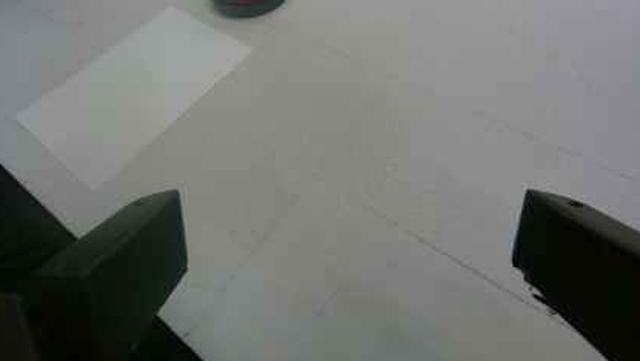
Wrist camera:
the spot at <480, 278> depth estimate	16 centimeters
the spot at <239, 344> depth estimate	16 centimeters
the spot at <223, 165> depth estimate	21 centimeters
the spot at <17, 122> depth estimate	24 centimeters
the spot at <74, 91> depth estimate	25 centimeters
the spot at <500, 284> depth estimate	16 centimeters
